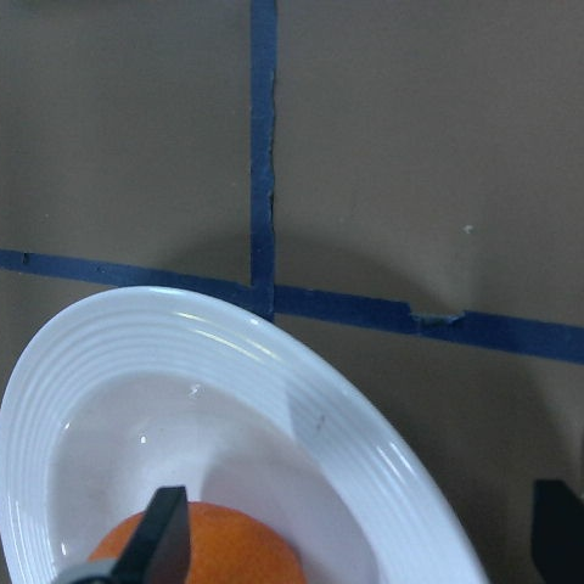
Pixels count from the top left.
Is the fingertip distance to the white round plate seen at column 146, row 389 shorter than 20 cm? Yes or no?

yes

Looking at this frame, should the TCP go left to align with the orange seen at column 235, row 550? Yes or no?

yes

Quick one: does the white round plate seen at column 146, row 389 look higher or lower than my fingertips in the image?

higher

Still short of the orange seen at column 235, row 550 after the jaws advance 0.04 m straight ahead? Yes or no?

no

